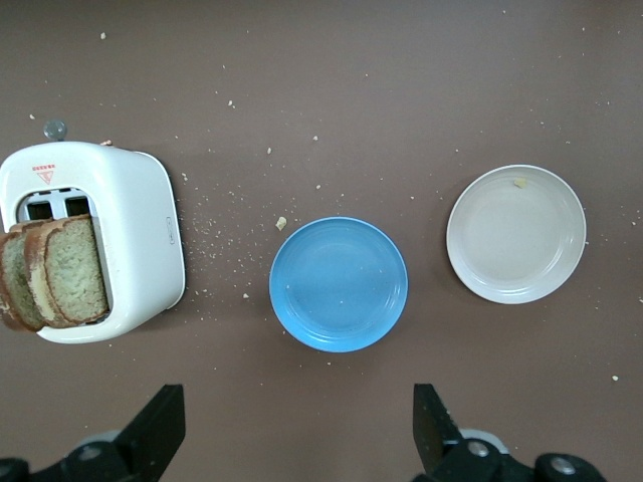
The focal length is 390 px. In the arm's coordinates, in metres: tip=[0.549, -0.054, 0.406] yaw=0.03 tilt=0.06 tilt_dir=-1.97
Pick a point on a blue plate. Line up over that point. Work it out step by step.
Blue plate: pixel (338, 273)
Spot straight below the gripper: (324, 248)
Offset right in the image: about 0.019 m
Offset up in the image: about -0.038 m
Image right, in the arm's axes = (cos(yaw), sin(yaw)) = (cos(0.03), sin(0.03)) = (1.000, 0.030)
Image up, in the arm's axes = (-sin(yaw), cos(yaw)) = (-0.030, 1.000)
Move = offset right * image right + offset up * image up = 0.019 * (1.000, 0.030) + (-0.038) * (-0.030, 1.000) = (0.020, -0.037) m
New position = tip + move = (0.549, -0.054) + (0.020, -0.037) = (0.569, -0.091) m
Distance to move = sqrt(0.020^2 + (-0.037)^2) = 0.042 m
Lined up before the move (within 0.02 m)? 0.042 >= 0.02, so no
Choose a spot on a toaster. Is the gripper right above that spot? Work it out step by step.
Toaster: pixel (54, 180)
Spot straight below the gripper: (324, 248)
Offset right in the image: about -0.279 m
Offset up in the image: about 0.099 m
Image right, in the arm's axes = (cos(yaw), sin(yaw)) = (cos(0.03), sin(0.03)) = (1.000, 0.030)
Image up, in the arm's axes = (-sin(yaw), cos(yaw)) = (-0.030, 1.000)
Move = offset right * image right + offset up * image up = -0.279 * (1.000, 0.030) + 0.099 * (-0.030, 1.000) = (-0.282, 0.091) m
New position = tip + move = (0.549, -0.054) + (-0.282, 0.091) = (0.267, 0.037) m
Distance to move = sqrt((-0.282)^2 + 0.091^2) = 0.296 m
Lined up (within 0.02 m)? 0.296 >= 0.02, so no
